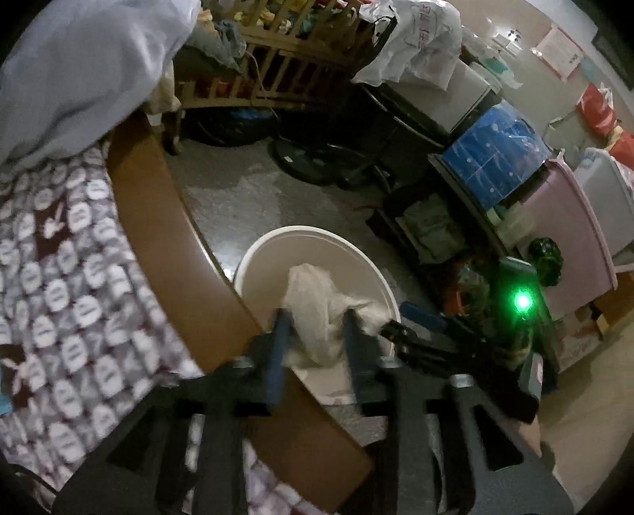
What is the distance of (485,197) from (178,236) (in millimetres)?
899

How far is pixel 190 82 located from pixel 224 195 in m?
0.439

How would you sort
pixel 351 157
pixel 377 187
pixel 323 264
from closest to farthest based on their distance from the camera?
pixel 323 264
pixel 351 157
pixel 377 187

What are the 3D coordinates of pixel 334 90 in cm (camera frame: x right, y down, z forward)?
(10.2, -82.9, 99.4)

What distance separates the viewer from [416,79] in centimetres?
71.9

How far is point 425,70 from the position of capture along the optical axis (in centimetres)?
66.0

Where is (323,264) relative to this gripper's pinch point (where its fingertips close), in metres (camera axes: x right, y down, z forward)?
(0.019, -0.025, 0.305)

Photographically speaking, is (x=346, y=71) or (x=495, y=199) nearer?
(x=495, y=199)

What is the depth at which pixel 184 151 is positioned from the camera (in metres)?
0.819

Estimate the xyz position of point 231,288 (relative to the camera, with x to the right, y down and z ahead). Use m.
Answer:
(-0.067, 0.025, 0.192)

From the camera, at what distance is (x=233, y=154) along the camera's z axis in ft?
3.058

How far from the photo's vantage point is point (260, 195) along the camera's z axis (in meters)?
0.881

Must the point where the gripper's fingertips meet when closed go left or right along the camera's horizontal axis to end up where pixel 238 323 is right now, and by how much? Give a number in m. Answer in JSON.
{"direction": "left", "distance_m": 0.058}

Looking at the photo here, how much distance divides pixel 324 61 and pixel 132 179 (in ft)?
3.278

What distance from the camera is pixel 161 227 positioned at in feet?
0.613

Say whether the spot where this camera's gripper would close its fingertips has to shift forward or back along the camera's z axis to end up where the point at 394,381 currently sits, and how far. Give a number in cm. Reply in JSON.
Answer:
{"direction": "back", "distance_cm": 5.9}

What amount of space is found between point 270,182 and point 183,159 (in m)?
0.367

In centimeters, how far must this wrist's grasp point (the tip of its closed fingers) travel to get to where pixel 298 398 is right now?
8.3

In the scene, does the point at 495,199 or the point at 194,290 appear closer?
the point at 194,290

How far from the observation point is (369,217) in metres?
1.114

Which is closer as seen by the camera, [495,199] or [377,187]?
[495,199]

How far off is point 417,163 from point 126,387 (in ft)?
4.147

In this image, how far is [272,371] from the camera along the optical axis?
0.264ft

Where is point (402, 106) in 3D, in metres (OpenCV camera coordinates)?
(0.352, -0.604, 0.785)

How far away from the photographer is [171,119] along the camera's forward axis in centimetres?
68.8

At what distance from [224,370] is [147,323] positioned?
0.091 m

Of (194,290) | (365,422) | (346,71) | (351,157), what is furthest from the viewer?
(351,157)
